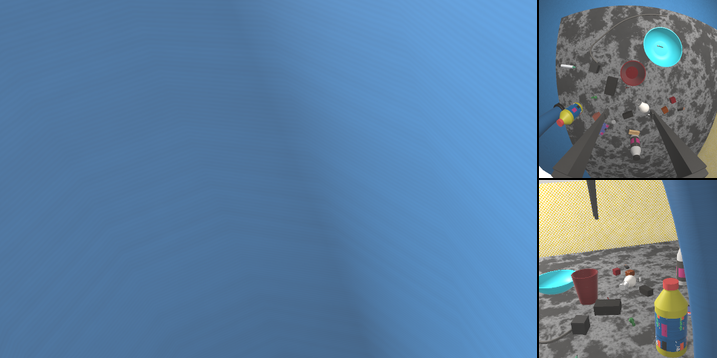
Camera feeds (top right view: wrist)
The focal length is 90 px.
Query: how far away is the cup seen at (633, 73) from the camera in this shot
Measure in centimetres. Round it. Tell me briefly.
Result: Looks like 38 cm.
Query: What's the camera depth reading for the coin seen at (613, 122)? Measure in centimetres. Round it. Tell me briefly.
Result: It's roughly 43 cm from the lens.
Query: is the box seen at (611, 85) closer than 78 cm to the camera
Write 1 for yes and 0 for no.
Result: 1
